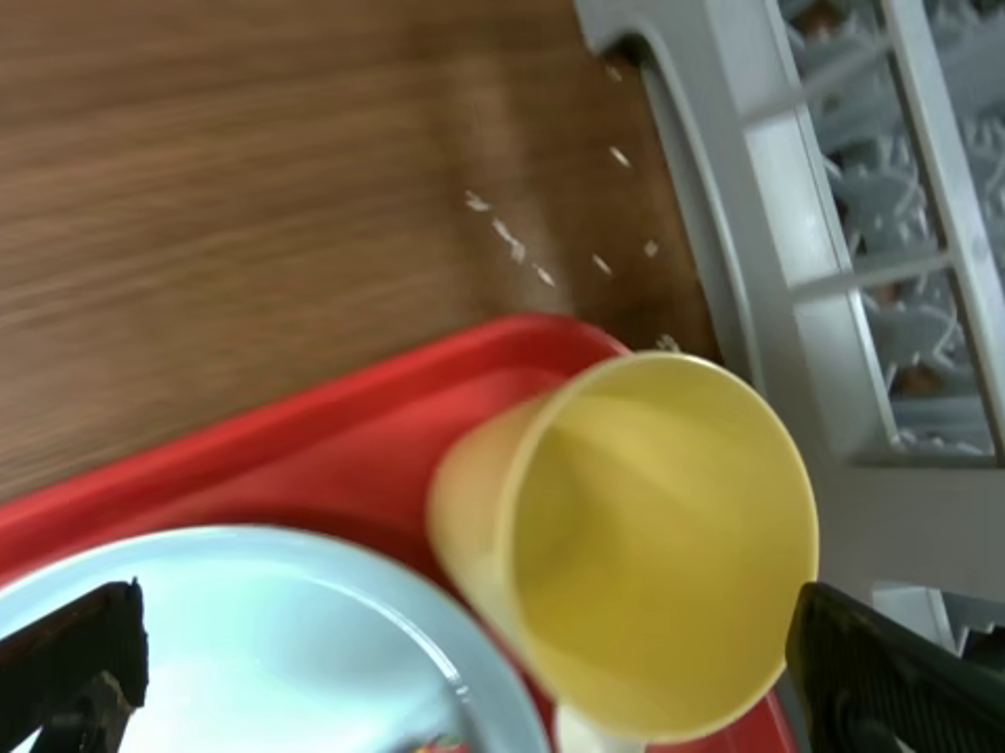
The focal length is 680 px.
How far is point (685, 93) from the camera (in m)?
0.206
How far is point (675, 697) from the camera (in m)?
0.143
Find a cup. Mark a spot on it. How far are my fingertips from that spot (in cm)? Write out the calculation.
Where the fingertips would meet: pixel (464, 619), depth ≈ 9.5 cm
Cup: pixel (627, 534), depth ≈ 19.3 cm
Forward = object depth - fingertip depth = 19.3 - 9.5 = 9.8 cm
Right of the fingertips ≈ 4.5 cm
Down from the fingertips ≈ 1.0 cm
Total distance = √(forward² + right² + down²) = √(9.8² + 4.5² + 1.0²) = 10.8 cm
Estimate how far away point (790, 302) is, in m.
0.194
